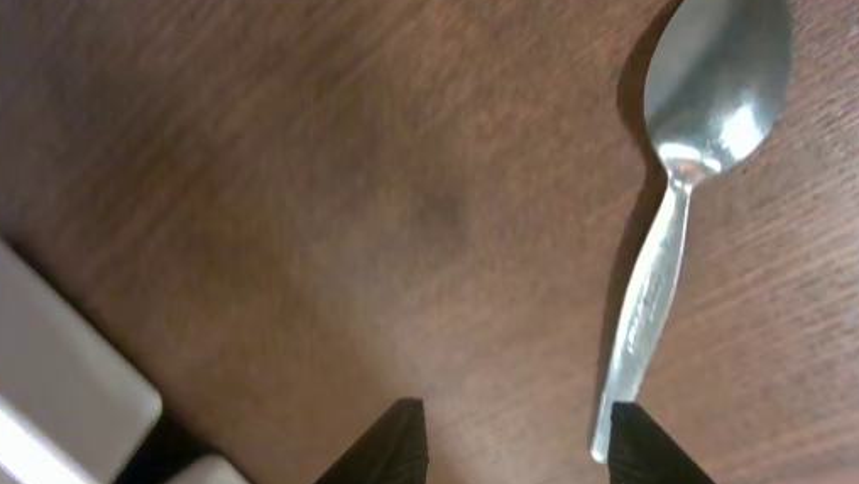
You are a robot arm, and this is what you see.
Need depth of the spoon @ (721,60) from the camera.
11.9 centimeters.
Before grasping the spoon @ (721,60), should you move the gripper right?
Yes.
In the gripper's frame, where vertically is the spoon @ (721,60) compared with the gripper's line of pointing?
5.4 centimeters up.
